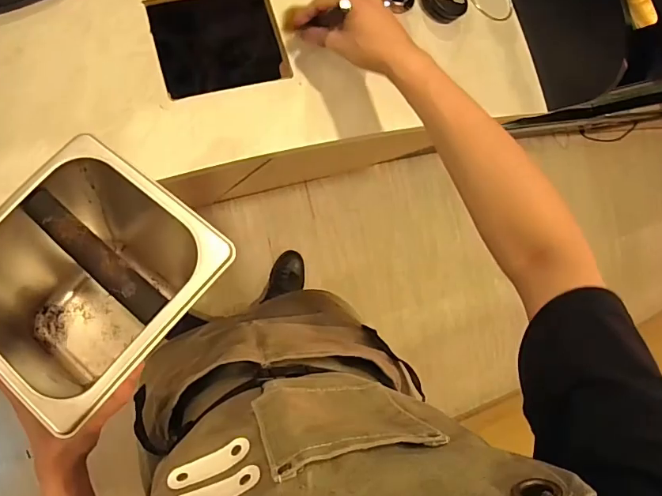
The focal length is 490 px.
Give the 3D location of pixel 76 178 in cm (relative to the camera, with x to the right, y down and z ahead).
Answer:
(-19.8, -6.0, 34.6)

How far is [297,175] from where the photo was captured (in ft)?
4.926

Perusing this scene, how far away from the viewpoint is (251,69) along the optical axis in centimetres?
89.3

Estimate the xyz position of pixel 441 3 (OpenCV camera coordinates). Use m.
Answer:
(0.168, -0.344, 0.612)

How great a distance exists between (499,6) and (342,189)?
89.7 centimetres

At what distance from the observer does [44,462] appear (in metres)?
0.313

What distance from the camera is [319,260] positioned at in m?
1.520

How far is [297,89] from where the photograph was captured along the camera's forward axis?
565mm

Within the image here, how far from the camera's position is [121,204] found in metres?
0.441

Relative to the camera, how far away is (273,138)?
55.1 cm

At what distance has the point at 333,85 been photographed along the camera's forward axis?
1.920 ft

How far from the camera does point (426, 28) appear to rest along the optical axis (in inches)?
24.91

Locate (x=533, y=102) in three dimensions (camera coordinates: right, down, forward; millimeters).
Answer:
(328, -235, 707)
